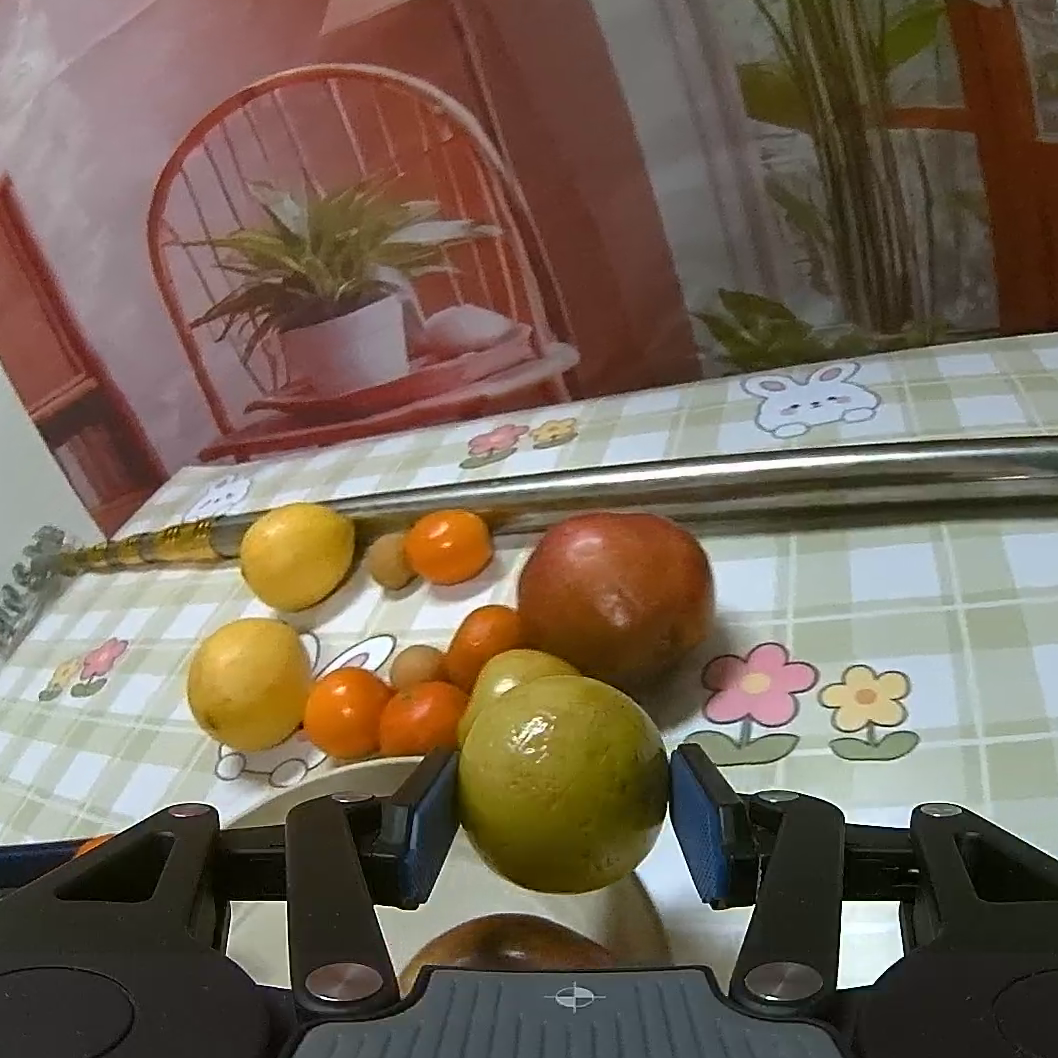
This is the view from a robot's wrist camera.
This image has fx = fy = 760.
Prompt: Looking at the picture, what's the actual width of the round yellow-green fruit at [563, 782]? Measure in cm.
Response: 3.7 cm wide.

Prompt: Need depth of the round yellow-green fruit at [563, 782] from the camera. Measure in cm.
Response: The round yellow-green fruit at [563, 782] sits about 12.1 cm away.

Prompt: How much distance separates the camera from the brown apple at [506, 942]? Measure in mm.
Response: About 134 mm.

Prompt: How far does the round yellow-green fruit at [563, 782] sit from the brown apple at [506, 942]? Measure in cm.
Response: Somewhere around 4.0 cm.

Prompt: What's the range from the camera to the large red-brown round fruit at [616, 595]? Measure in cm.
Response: 24.9 cm from the camera.

